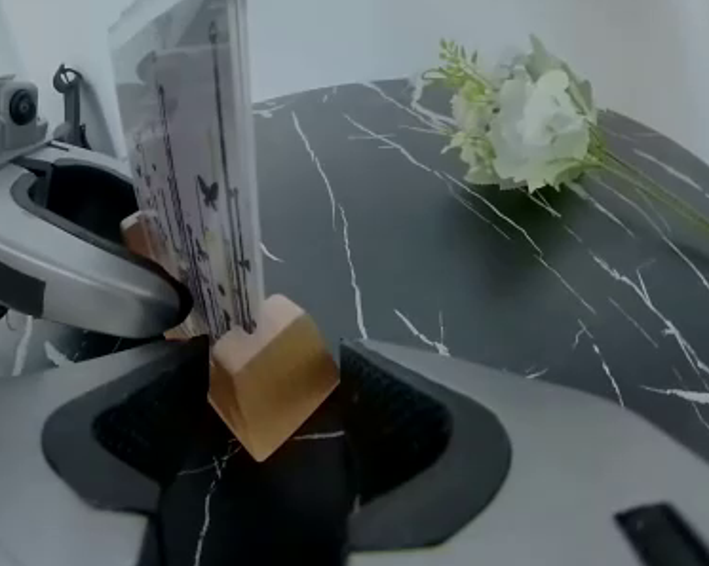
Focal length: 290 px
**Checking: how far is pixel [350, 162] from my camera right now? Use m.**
0.247 m

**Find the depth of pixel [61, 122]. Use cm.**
102.5 cm

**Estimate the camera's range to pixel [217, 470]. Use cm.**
9.5 cm

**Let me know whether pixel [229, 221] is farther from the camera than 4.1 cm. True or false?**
True

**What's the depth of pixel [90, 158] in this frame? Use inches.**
4.0 in

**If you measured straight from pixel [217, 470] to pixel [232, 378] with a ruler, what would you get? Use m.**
0.038 m

